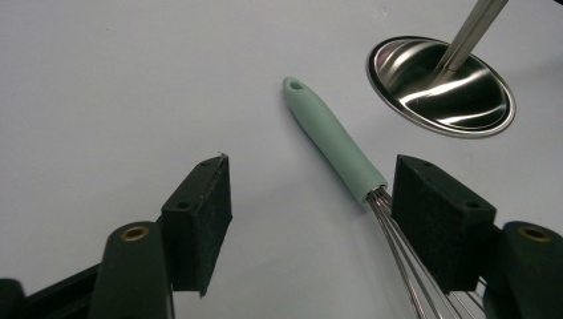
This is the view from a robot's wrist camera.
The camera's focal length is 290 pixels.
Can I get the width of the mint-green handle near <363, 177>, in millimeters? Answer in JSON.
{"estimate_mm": 22}
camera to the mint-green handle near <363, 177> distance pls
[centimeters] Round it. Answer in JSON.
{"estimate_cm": 18}
